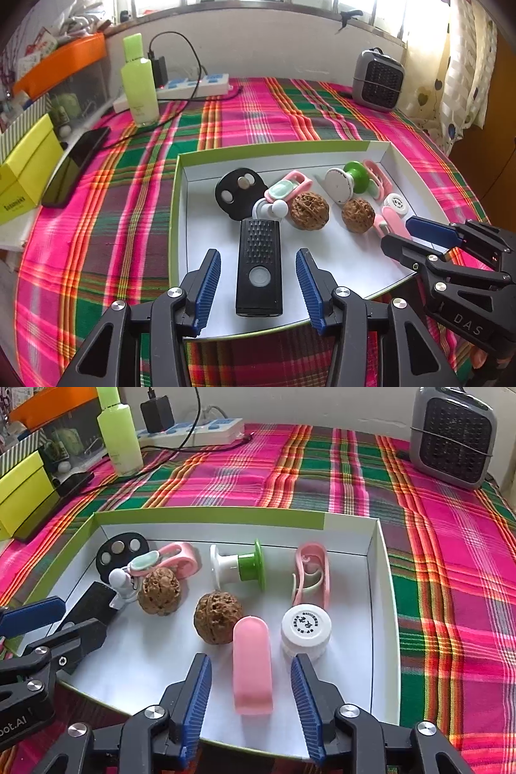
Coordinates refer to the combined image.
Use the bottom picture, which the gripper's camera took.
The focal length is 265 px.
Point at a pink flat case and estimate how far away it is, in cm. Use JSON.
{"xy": [251, 665], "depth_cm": 11.9}
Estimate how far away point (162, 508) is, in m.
0.192
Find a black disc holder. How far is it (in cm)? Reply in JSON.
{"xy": [120, 552], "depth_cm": 18.2}
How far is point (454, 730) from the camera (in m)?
0.100
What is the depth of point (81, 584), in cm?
19.8
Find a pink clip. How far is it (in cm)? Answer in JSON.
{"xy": [312, 573], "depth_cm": 15.9}
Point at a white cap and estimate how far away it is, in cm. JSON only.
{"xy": [305, 627], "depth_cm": 13.3}
